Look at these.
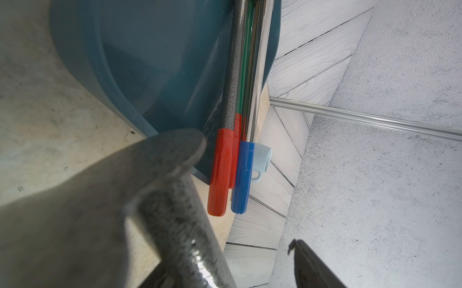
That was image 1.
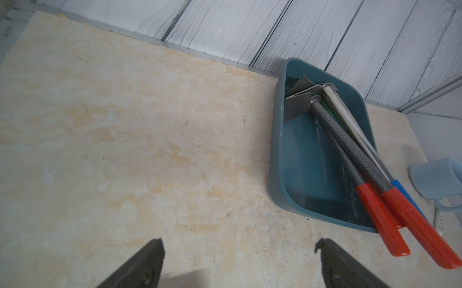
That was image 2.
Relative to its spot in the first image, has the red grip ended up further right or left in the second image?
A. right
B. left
A.
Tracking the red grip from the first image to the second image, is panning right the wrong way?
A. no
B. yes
A.
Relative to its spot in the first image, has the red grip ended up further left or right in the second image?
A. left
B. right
B.
